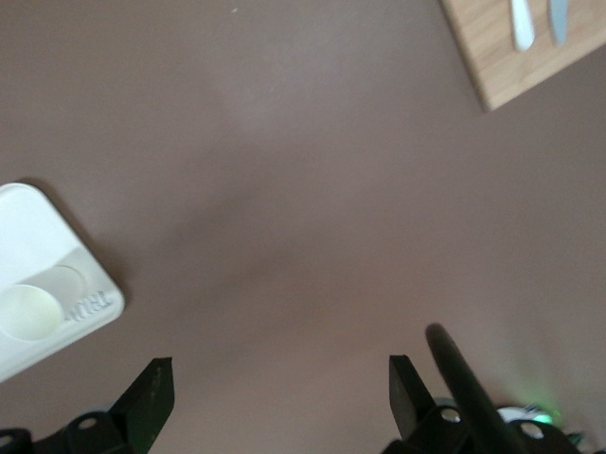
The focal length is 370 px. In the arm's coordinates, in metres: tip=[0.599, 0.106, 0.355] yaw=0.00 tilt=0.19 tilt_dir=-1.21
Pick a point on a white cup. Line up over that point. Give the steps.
White cup: pixel (34, 305)
Spot straight below the gripper: (276, 198)
Error right in the image: about -0.300 m
Error up in the image: about -0.110 m
Image right, in the arm's axes = (cos(yaw), sin(yaw)) = (cos(0.00), sin(0.00)) = (1.000, 0.000)
Image up, in the arm's axes = (-sin(yaw), cos(yaw)) = (0.000, 1.000)
Move = error right * image right + error up * image up = -0.300 * (1.000, 0.000) + (-0.110) * (0.000, 1.000) = (-0.300, -0.110) m
Goal = tip + move = (0.599, 0.106) + (-0.300, -0.110) = (0.299, -0.004) m
Length of the move = sqrt((-0.300)^2 + (-0.110)^2) = 0.320 m
Lined up before moving (within 0.02 m)? 0.320 >= 0.02, so no
